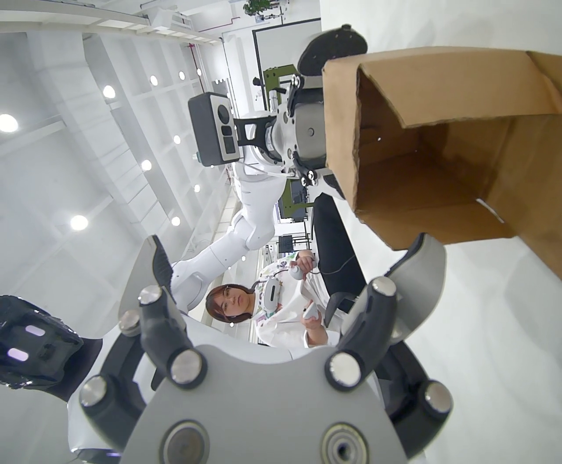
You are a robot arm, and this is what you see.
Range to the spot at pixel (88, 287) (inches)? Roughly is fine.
Close to 140 in.
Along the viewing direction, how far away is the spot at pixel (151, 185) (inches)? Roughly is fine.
The camera is 204 in from the spot at pixel (151, 185).
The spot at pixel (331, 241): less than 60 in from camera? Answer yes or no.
yes
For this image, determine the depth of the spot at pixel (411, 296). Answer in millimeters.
Its depth is about 74 mm.
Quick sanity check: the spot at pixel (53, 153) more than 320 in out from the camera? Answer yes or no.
no
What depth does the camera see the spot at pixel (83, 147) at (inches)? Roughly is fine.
The depth is 147 in.
